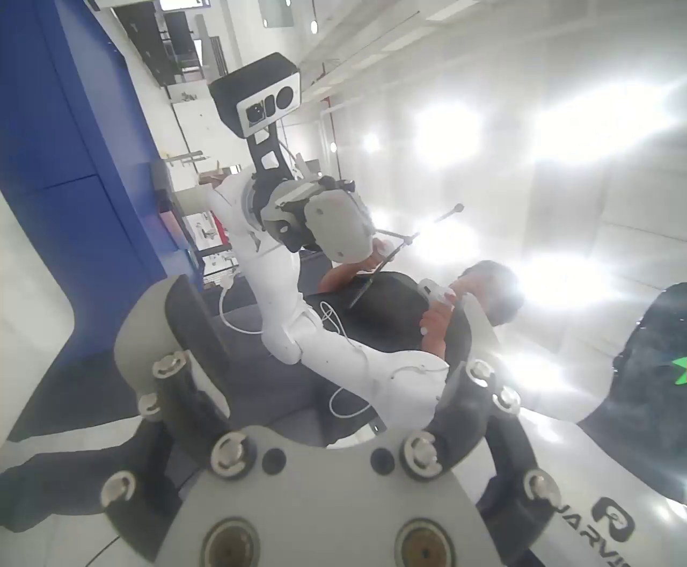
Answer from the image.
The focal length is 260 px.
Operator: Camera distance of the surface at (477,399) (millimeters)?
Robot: 75
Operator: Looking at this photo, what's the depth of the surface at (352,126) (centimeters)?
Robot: 713.6
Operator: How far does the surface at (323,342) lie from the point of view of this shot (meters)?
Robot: 0.473
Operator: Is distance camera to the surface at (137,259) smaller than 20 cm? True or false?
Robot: false
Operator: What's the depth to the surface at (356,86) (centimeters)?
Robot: 656.1
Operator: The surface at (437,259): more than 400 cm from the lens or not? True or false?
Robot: true
